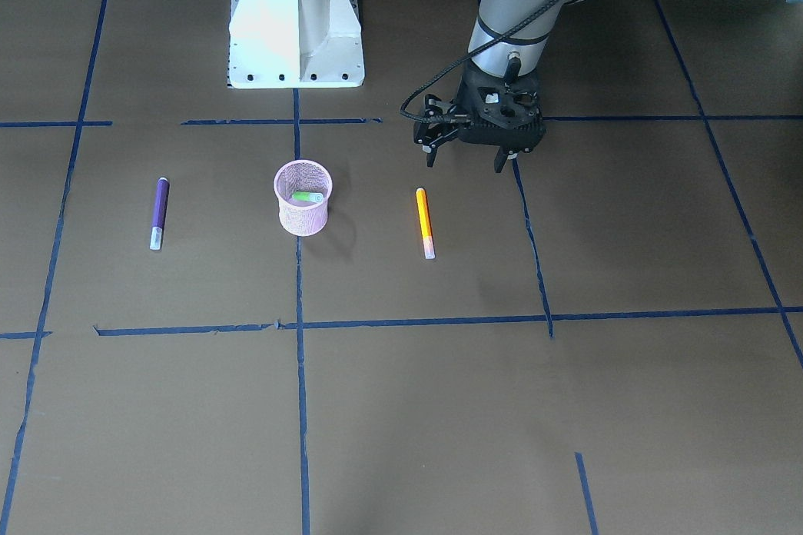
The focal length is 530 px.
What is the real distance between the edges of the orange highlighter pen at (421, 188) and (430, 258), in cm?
13.2
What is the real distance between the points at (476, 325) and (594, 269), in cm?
23.4
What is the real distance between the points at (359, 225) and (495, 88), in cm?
39.6
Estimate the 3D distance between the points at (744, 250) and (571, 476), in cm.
52.5
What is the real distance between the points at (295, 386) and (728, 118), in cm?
99.6
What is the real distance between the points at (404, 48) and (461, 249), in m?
0.455
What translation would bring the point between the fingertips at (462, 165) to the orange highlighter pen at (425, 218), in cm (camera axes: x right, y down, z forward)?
-1.9, 5.6, 19.2
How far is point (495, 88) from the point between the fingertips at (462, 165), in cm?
17.3
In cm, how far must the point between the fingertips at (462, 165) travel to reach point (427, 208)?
20.4
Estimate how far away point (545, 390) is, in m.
0.811
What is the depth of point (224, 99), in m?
1.012
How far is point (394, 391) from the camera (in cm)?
80.1
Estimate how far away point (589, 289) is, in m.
0.883
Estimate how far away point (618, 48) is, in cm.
111.7
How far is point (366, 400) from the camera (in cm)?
79.1
